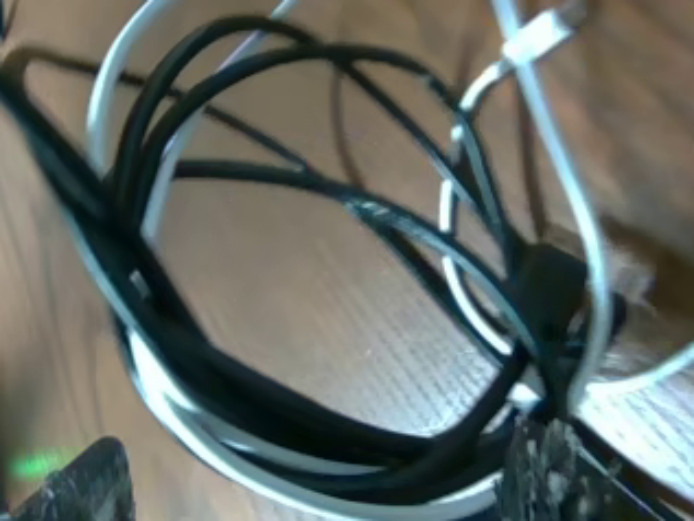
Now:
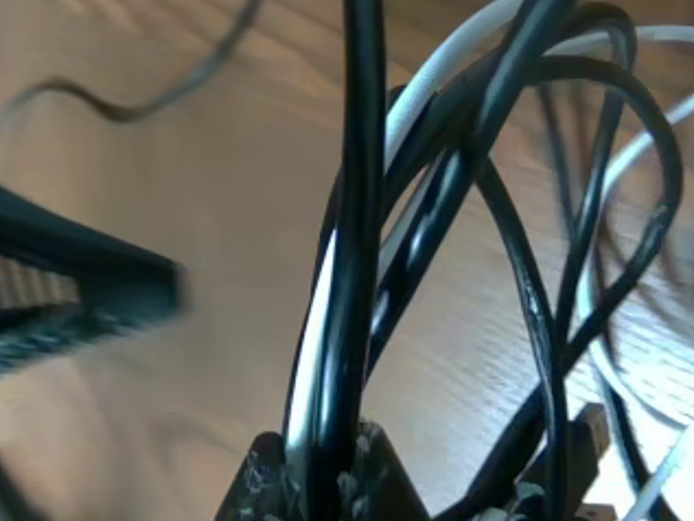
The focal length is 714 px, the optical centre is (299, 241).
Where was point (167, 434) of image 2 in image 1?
[99, 321]
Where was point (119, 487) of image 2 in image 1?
[36, 354]
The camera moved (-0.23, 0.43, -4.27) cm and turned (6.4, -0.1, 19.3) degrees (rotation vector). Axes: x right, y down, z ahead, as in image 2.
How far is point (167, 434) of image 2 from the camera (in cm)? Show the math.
Match in image 1: (99, 321)
Lens distortion: small
With the camera's turn undone = (99, 321) rotated by (-6.4, 0.1, -19.3) degrees = (148, 465)
Shift in y = 465 − 434 = 31 px
Pixels from centre = 465 − 241 = 224 px
Depth = (focal length × move down − pixels from centre × move ahead) / shift = (714 × 0.43 − 224 × (-4.27)) / 31 = (307.02 − (-956.48)) / 31 = 1263.5 / 31 = 40.8 cm
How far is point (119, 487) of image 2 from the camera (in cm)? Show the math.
Match in image 1: (36, 354)
Lens distortion: small
With the camera's turn undone = (36, 354) rotated by (-6.4, 0.1, -19.3) degrees = (97, 520)
Shift in y = 520 − 487 = 33 px
Pixels from centre = 520 − 241 = 279 px
Depth = (focal length × move down − pixels from centre × move ahead) / shift = (714 × 0.43 − 279 × (-4.27)) / 33 = (307.02 − (-1191.33)) / 33 = 1498.35 / 33 = 45.4 cm
